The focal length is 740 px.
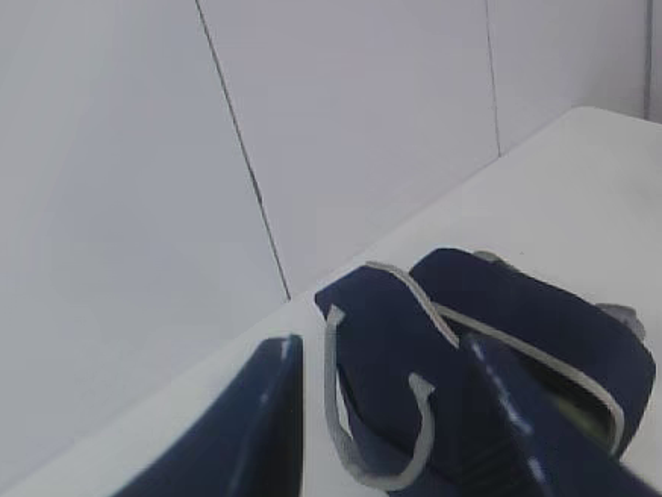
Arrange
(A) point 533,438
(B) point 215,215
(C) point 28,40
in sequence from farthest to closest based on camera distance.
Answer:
1. (B) point 215,215
2. (C) point 28,40
3. (A) point 533,438

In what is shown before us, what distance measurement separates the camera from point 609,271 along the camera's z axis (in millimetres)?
863

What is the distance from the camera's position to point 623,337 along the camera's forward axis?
0.518m

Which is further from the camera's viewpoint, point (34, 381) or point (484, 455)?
point (34, 381)

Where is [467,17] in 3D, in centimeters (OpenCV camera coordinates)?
(17.6, -29.8, 93.7)

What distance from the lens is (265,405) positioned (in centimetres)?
9.5

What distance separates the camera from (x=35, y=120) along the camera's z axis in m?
0.653

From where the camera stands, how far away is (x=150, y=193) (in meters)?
0.750

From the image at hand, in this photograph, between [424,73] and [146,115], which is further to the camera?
[424,73]

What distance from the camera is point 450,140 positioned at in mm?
1009

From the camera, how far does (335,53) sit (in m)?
0.828

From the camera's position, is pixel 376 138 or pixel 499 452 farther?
pixel 376 138

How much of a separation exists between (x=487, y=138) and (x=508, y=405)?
100.4 centimetres

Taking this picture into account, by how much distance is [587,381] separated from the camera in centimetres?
49.1

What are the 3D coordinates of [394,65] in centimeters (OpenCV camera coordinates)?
(7.7, -22.3, 89.2)

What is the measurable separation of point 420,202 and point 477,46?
8.82 inches

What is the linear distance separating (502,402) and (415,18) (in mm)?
847

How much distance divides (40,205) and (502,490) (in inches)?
26.18

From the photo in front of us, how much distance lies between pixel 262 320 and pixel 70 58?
39.3 cm

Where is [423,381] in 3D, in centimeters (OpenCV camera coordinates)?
(6.2, 8.9, 50.6)

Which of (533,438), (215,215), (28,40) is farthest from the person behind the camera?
(215,215)

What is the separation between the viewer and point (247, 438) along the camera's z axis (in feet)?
0.288

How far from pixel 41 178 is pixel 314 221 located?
333 mm
